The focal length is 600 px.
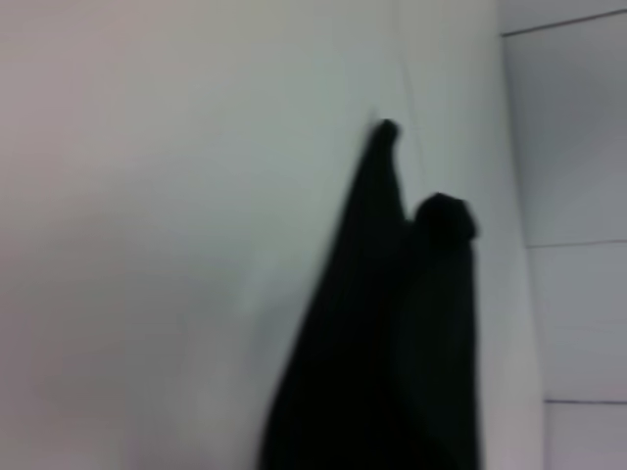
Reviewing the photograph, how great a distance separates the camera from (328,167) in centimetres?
24.6

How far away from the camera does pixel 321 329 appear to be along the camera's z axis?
0.218 m

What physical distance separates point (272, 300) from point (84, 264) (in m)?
0.082

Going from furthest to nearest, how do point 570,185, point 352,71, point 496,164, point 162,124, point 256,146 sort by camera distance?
point 570,185
point 496,164
point 352,71
point 256,146
point 162,124

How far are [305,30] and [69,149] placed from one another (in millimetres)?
137

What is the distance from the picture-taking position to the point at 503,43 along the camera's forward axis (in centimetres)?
88.3

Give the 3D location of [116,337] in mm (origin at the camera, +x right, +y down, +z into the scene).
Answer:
(-40, 21, 127)

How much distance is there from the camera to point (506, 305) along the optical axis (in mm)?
775

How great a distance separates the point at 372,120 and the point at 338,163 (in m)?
0.061

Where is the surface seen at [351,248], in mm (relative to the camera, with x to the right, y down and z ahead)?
(19, 4, 256)

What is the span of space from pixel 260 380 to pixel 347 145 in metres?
0.125

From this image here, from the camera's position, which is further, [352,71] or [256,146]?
[352,71]

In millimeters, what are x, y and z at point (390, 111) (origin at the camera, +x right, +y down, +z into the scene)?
(47, -72, 336)

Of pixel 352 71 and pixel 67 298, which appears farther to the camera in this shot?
pixel 352 71

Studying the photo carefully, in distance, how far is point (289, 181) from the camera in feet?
0.689

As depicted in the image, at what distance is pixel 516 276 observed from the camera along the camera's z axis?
0.909 meters

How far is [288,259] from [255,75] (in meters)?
0.062

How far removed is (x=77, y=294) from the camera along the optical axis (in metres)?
0.118

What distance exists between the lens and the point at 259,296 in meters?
0.185

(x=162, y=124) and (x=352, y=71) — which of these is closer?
(x=162, y=124)

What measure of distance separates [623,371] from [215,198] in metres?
1.217

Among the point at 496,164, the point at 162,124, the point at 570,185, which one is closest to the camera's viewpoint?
the point at 162,124

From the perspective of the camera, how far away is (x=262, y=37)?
197 millimetres
